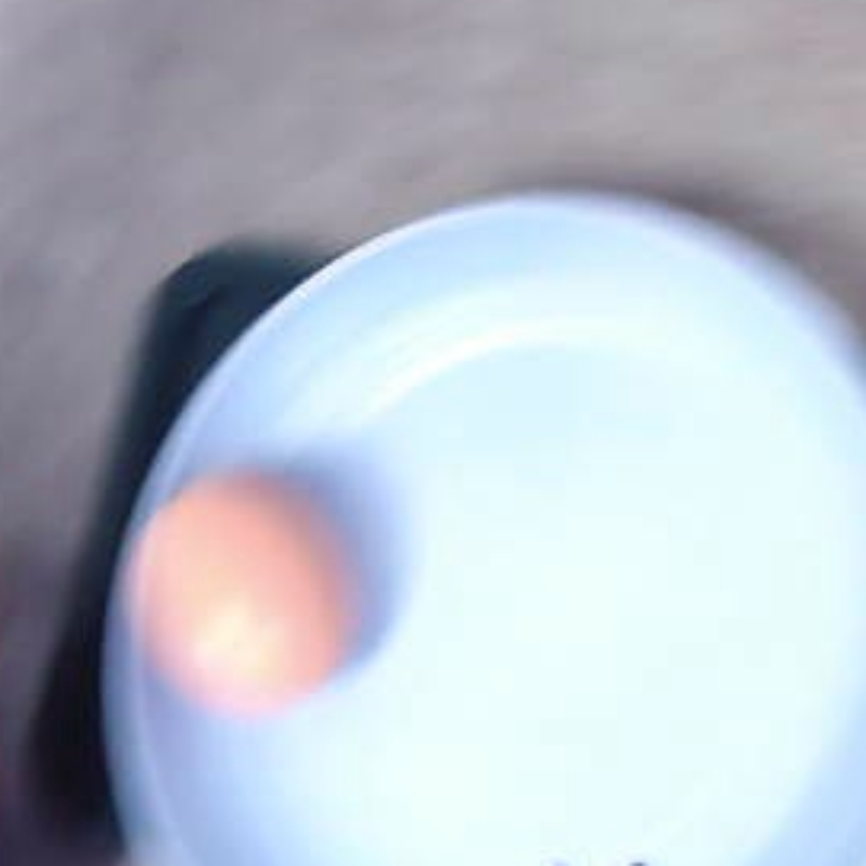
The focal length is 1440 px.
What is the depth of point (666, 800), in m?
0.317
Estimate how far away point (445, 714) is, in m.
0.341
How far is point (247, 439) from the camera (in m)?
0.350
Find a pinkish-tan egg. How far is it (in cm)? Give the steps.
Location: (241, 579)
Edges: (227, 478), (261, 712)
Apparent size = √((261 - 227)² + (712 - 478)²) = 236 px
True size ≈ 5.5 cm
Distance from the camera = focal length × true size / apparent size = 1440 × 5.5 / 236 = 33.6 cm
